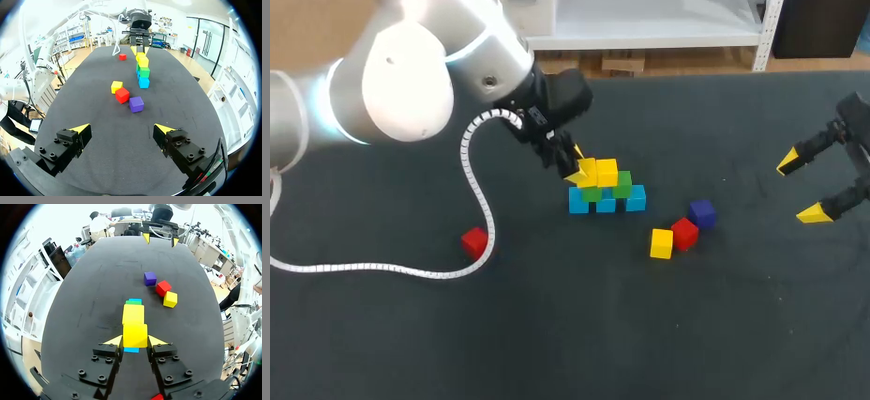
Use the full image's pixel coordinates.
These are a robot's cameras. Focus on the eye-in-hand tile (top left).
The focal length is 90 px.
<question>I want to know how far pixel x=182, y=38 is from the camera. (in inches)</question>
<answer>130.7 in.</answer>
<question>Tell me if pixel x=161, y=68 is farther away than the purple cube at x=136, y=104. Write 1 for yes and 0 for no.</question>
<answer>1</answer>
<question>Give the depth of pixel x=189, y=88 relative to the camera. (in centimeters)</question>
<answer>31.2 cm.</answer>
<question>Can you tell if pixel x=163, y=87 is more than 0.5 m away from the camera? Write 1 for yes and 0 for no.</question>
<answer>0</answer>
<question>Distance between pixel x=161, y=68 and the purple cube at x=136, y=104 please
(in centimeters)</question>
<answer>30.6 cm.</answer>
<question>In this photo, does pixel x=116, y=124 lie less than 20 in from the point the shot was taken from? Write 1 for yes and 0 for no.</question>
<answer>1</answer>
